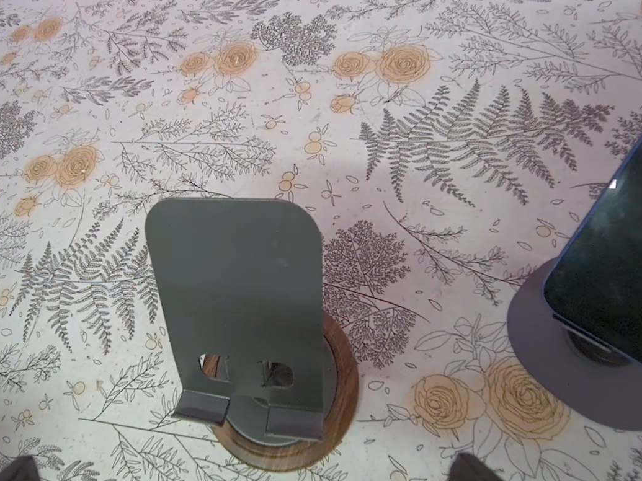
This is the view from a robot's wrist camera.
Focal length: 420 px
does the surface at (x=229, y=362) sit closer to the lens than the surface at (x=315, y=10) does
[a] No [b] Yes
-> [b] Yes
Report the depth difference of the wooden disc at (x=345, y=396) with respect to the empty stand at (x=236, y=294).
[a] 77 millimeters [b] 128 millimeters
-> [a] 77 millimeters
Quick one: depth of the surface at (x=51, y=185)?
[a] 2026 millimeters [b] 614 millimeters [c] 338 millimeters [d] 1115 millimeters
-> [c] 338 millimeters
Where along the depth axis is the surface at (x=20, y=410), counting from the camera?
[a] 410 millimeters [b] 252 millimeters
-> [b] 252 millimeters
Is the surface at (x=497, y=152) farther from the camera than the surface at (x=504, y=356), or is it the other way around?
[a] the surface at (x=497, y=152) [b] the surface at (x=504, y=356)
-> [a] the surface at (x=497, y=152)
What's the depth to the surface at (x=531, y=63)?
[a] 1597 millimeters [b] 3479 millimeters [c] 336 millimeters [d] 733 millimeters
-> [c] 336 millimeters
